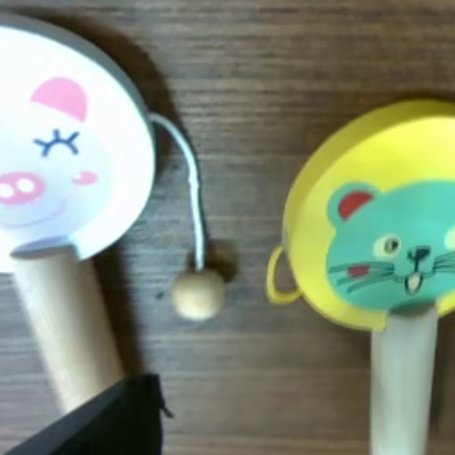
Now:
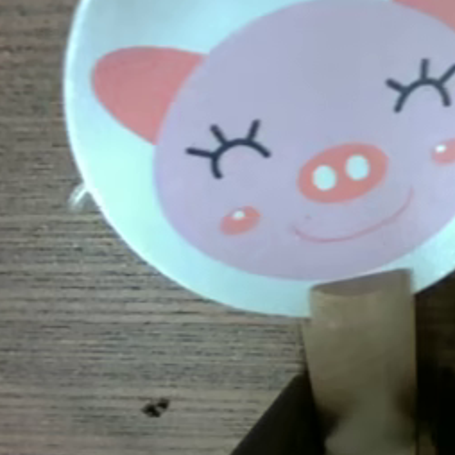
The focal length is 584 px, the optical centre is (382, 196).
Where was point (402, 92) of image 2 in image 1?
[45, 146]
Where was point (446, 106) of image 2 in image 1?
[76, 154]
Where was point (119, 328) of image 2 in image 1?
out of view
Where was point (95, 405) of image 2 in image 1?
out of view
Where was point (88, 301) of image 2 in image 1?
out of view
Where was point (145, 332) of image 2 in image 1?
out of view
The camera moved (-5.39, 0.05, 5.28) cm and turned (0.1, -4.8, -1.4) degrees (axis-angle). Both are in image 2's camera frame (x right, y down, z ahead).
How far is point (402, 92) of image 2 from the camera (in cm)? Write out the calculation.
Match in image 1: (45, 146)
Lens distortion: small
Without the rotation = (45, 146) rotated by (-0.1, 4.8, 1.4) degrees = (109, 142)
Disparity in x = 109 - 402 = -293 px
Pixels from centre = 109 - 382 = -273 px
Depth = (focal length * move right - pixels from centre * move ahead) / disparity = (584 * (-5.39) - (-273) * 5.28) / (-293) = (-3147.76 - (-1441.44)) / (-293) = -1706.32 / (-293) = 5.8 cm
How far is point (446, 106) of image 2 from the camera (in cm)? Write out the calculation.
Match in image 1: (76, 154)
Lens distortion: small
Without the rotation = (76, 154) rotated by (-0.1, 4.8, 1.4) degrees = (137, 150)
Disparity in x = 137 - 446 = -309 px
Pixels from centre = 137 - 382 = -245 px
Depth = (focal length * move right - pixels from centre * move ahead) / disparity = (584 * (-5.39) - (-245) * 5.28) / (-309) = (-3147.76 - (-1293.6)) / (-309) = -1854.16 / (-309) = 6.0 cm
